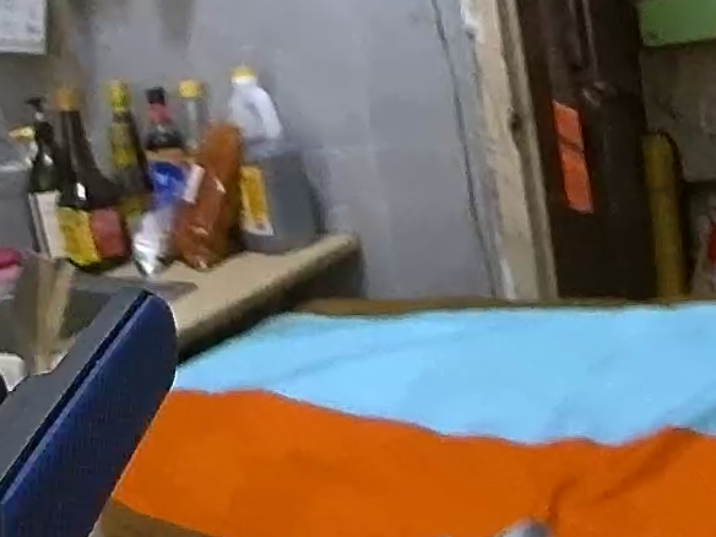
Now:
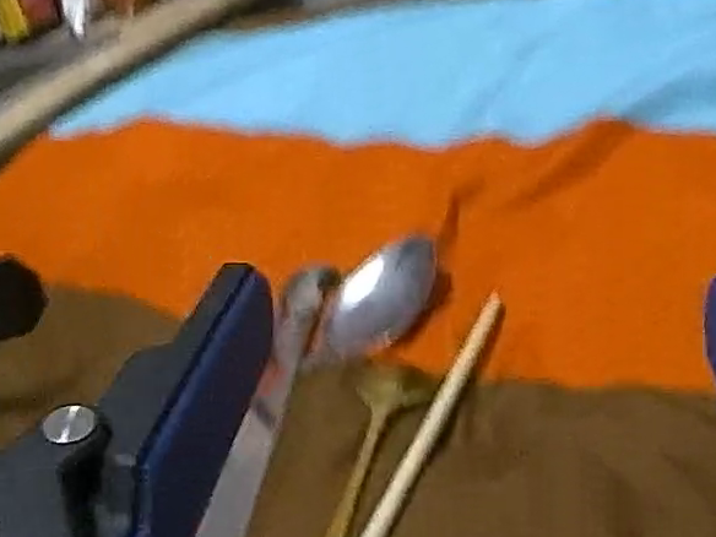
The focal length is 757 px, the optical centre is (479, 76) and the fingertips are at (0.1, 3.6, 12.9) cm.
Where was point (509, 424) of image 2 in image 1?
out of view
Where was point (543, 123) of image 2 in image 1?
[622, 428]
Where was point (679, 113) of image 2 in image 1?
out of view
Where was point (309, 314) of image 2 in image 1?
out of view
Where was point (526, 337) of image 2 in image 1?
out of view
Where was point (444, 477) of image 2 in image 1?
out of view
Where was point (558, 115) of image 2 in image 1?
[634, 422]
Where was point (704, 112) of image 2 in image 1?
out of view
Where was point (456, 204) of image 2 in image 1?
[556, 494]
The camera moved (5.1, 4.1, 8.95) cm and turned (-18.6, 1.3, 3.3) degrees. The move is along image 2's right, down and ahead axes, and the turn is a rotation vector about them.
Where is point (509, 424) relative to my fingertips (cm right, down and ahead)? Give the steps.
In image 1: out of view, so can't triangulate
Depth: about 20.1 cm
Right of the camera: about 0.9 cm
Down from the camera: about 10.0 cm
Offset = (right, down, depth) - fingertips = (0.9, 10.0, 20.1) - (0.1, 3.6, 12.9) = (0.8, 6.4, 7.2) cm
Would closing now pinch that exact spot? no
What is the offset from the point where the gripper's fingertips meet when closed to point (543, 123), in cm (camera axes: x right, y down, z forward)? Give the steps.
In image 1: (622, 428)
Lens distortion: too large to triangulate
Depth: about 37.0 cm
Right of the camera = (x - centre x) * depth / focal length = (543 - 479) * 37.0 / 757 = 3.1 cm
Down from the camera = (y - centre y) * depth / focal length = (123 - 76) * 37.0 / 757 = 2.3 cm
Offset = (right, down, depth) - fingertips = (3.1, 2.3, 37.0) - (0.1, 3.6, 12.9) = (3.0, -1.3, 24.1) cm
Would closing now pinch that exact spot? no
